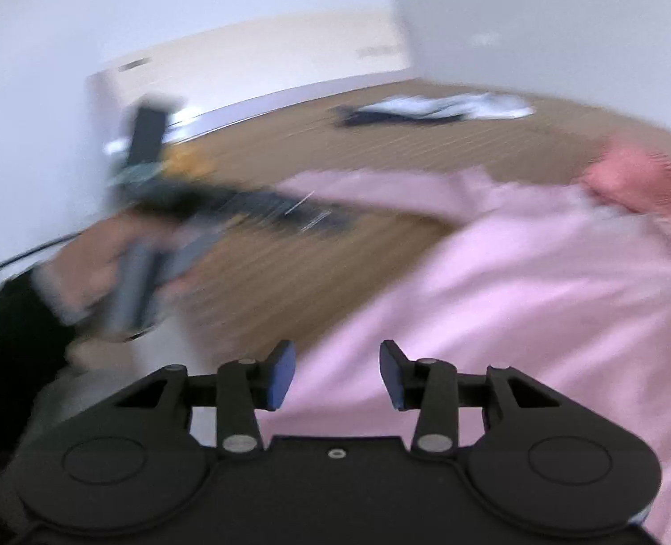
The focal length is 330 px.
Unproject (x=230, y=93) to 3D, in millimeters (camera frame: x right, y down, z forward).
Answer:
(-527, -896, 1429)

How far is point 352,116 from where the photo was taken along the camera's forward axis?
97.8 cm

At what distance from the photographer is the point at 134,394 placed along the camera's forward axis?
72 mm

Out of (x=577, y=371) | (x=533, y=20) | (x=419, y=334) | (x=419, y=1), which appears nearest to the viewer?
(x=577, y=371)

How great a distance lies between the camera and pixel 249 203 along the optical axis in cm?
22.0

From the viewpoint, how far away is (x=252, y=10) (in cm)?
133.8

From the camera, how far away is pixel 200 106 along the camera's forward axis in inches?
54.02

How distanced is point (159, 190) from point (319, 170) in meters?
0.475

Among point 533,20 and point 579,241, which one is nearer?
point 579,241

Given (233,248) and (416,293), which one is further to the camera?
(233,248)

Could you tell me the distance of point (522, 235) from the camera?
31.6 centimetres

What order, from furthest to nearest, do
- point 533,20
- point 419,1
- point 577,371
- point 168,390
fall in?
1. point 419,1
2. point 533,20
3. point 577,371
4. point 168,390

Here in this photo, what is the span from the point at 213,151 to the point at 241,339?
0.944 meters

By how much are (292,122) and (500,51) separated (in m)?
1.297

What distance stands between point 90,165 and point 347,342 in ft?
5.288

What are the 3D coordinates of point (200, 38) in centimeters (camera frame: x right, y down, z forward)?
(-67.5, -117.3, 125.5)

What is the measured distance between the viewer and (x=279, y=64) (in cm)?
150.7

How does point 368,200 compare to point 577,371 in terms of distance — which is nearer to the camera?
point 577,371

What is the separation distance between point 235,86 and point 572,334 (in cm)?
171.6

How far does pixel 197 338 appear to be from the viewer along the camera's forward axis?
31.9 cm

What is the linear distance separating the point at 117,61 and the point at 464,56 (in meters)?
1.920

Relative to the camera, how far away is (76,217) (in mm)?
1240

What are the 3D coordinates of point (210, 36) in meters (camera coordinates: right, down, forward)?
(-0.632, -1.193, 1.277)
